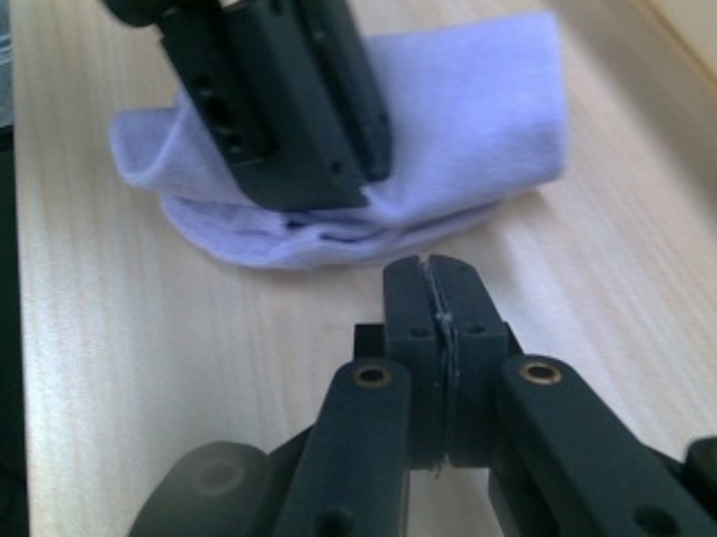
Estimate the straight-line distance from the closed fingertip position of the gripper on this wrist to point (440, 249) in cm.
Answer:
1.7

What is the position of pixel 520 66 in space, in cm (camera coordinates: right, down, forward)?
(3.2, -3.9, 9.3)

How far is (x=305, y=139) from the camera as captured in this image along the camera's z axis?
0.09m

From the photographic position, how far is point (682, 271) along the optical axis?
0.369 feet

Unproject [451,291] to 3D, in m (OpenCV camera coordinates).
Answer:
(0.015, 0.004, 0.075)

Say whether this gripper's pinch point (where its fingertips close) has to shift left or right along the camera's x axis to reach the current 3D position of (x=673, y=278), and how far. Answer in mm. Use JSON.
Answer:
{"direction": "right", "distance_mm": 61}

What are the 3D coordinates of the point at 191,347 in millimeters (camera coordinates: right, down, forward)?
(-40, 19, 119)

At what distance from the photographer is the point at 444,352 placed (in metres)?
0.06

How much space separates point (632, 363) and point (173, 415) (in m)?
0.10

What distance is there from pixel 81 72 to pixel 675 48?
0.19 meters

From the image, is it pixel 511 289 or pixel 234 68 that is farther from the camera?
pixel 511 289

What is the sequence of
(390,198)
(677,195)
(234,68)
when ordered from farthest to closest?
1. (677,195)
2. (390,198)
3. (234,68)

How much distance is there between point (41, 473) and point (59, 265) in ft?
0.17

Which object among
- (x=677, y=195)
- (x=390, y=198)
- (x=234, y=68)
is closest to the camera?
(x=234, y=68)

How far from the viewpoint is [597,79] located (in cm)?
13.9

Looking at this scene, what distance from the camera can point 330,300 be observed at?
120mm

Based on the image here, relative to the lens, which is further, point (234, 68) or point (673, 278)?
point (673, 278)

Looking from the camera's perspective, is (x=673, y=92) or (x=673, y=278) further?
(x=673, y=92)

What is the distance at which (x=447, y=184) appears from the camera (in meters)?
0.10

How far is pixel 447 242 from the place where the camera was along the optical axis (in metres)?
0.12

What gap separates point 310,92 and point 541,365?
0.06 metres

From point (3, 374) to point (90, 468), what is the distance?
0.15 metres

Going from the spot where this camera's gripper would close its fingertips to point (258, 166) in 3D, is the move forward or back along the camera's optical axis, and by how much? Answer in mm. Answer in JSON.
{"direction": "back", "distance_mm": 20}

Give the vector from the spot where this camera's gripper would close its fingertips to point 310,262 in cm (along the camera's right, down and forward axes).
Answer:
(-2.5, -0.8, 0.1)

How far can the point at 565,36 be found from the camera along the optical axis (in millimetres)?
147

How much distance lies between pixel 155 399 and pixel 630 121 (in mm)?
143

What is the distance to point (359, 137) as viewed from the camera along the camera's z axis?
0.09m
